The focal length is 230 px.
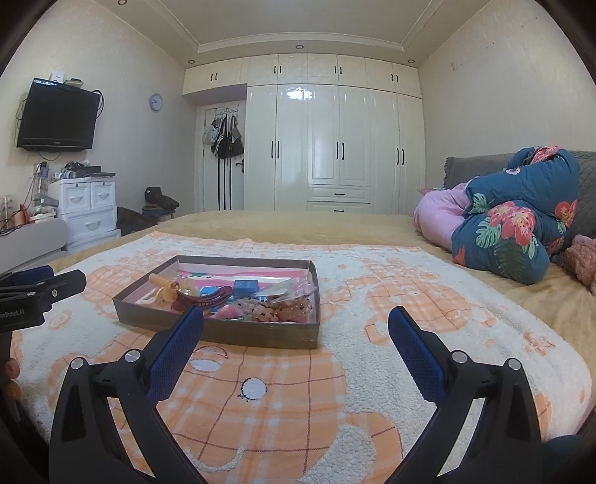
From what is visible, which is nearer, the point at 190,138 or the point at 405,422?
the point at 405,422

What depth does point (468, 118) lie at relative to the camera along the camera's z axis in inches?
59.29

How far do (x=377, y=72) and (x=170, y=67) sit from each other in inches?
109.58

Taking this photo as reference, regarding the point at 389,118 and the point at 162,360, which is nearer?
the point at 162,360

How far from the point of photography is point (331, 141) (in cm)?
261.0

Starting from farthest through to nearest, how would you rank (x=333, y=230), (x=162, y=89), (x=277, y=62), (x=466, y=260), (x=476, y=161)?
1. (x=277, y=62)
2. (x=162, y=89)
3. (x=476, y=161)
4. (x=333, y=230)
5. (x=466, y=260)

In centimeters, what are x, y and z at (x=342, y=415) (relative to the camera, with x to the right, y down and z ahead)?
(3.9, 14.4, 15.0)

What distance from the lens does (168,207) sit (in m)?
2.228

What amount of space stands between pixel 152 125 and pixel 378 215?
2651 mm

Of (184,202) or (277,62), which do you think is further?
(184,202)

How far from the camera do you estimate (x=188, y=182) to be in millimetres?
3145

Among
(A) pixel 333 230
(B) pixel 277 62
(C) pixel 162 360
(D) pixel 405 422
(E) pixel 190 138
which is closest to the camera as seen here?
(C) pixel 162 360

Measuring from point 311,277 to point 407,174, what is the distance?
9.093 feet

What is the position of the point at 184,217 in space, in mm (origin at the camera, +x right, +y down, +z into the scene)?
(-732, -175, 1371)

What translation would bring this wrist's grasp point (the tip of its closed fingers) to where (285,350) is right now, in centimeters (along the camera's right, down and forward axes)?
(-1.3, 8.9, 12.3)

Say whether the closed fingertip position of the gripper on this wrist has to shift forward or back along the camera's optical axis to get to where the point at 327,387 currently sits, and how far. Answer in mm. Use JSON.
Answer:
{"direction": "forward", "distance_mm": 59}

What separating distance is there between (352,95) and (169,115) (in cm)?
241.0

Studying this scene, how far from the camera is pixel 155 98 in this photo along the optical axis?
1.948 m

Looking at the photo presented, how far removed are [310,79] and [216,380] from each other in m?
3.182

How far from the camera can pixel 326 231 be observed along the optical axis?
3.345 feet

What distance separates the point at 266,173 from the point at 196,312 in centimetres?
282.8

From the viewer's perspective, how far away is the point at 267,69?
2.373 meters

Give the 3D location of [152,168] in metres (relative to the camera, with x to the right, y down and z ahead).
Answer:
(-1.703, -0.902, 2.228)

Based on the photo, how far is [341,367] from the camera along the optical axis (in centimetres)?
21.5

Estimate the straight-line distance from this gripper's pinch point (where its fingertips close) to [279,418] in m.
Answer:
0.110

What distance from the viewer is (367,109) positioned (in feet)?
8.076

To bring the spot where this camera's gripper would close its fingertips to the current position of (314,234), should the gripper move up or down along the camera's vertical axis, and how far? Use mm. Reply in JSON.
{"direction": "up", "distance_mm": 78}
